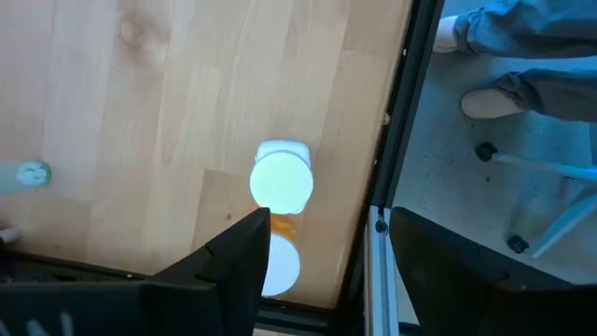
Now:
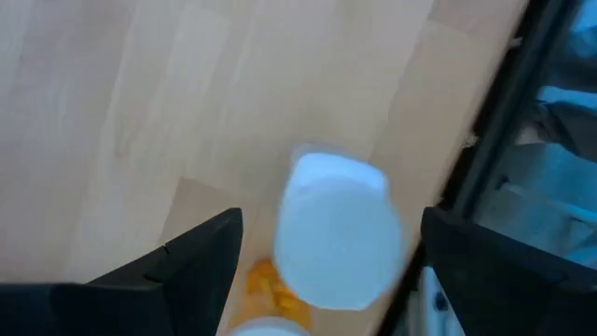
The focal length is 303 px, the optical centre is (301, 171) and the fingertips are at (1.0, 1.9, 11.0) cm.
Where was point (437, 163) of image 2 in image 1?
[365, 139]
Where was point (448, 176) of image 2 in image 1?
[376, 146]
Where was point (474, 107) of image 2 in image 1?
[384, 98]
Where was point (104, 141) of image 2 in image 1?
[156, 156]
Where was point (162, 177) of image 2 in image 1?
[194, 172]
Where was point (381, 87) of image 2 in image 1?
[319, 98]
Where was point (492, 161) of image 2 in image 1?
[402, 133]
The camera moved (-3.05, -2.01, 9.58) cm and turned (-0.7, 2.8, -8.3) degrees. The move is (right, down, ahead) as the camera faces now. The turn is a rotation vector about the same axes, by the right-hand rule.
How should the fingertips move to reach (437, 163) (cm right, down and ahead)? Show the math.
Same point in image 1: (365, 139)
Lens distortion: small
With the camera's turn undone = (365, 139) rotated by (0.7, -2.8, 8.3) degrees = (354, 144)
Parallax in x = 354 - 437 = -83 px
Pixels from centre = 354 - 301 = 53 px
Depth = (focal length * move right - pixels from centre * move ahead) / parallax = (303 * (-3.05) - 53 * 9.58) / (-83) = (-924.15 - 507.74) / (-83) = -1431.89 / (-83) = 17.3 cm
Right of the camera = (x - centre x) * depth / focal length = (437 - 301) * 17.3 / 303 = 7.8 cm
Down from the camera = (y - centre y) * depth / focal length = (163 - 171) * 17.3 / 303 = -0.5 cm
From the fingertips = (right, down, depth) - fingertips = (7.8, -0.5, 17.3) - (1.0, 1.9, 11.0) = (6.8, -2.4, 6.3) cm
Between the fingers? no
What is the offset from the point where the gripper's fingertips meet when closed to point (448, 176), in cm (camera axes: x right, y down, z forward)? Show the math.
Same point in image 1: (376, 146)
Lens distortion: small
With the camera's turn undone = (376, 146) rotated by (0.7, -2.8, 8.3) degrees = (364, 152)
Parallax in x = 364 - 448 = -84 px
Pixels from centre = 364 - 301 = 63 px
Depth = (focal length * move right - pixels from centre * move ahead) / parallax = (303 * (-3.05) - 63 * 9.58) / (-84) = (-924.15 - 603.54) / (-84) = -1527.69 / (-84) = 18.2 cm
Right of the camera = (x - centre x) * depth / focal length = (448 - 301) * 18.2 / 303 = 8.8 cm
Down from the camera = (y - centre y) * depth / focal length = (176 - 171) * 18.2 / 303 = 0.3 cm
From the fingertips = (right, down, depth) - fingertips = (8.8, 0.3, 18.2) - (1.0, 1.9, 11.0) = (7.8, -1.6, 7.2) cm
Between the fingers? no
